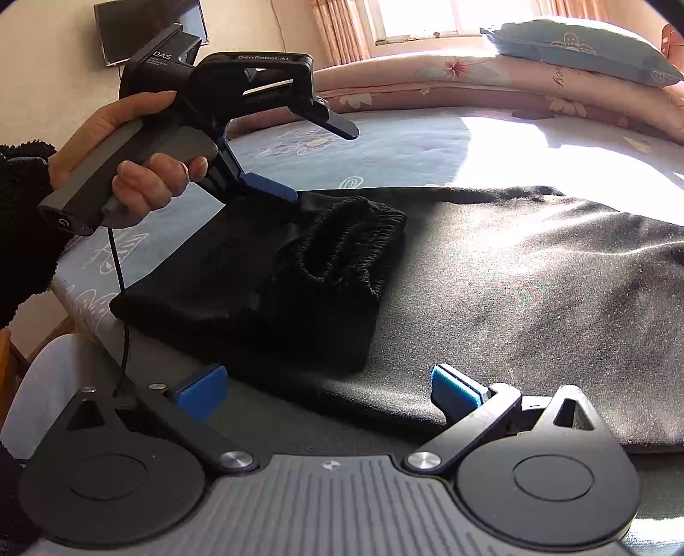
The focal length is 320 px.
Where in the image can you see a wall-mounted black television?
(149, 30)

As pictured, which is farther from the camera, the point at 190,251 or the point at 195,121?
the point at 190,251

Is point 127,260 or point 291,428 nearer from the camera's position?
point 291,428

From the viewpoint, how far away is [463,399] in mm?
95

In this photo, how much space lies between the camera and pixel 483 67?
0.70 meters

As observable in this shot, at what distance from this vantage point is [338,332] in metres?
0.18

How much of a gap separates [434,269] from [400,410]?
10.8cm

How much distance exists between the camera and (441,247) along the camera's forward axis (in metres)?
0.23

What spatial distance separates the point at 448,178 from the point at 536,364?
0.920ft

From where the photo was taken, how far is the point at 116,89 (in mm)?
1107

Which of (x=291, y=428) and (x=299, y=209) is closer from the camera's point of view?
(x=291, y=428)

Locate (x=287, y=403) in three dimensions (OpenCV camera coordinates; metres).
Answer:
(-0.023, 0.058, 0.160)

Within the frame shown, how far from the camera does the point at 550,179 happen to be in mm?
296

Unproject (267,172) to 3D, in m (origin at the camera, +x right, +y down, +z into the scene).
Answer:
(-0.113, -0.215, 0.528)

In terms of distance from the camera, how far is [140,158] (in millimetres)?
170

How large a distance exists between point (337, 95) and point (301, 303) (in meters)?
1.12

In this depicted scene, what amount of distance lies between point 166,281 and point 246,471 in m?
0.27

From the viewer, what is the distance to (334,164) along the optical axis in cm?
46.5
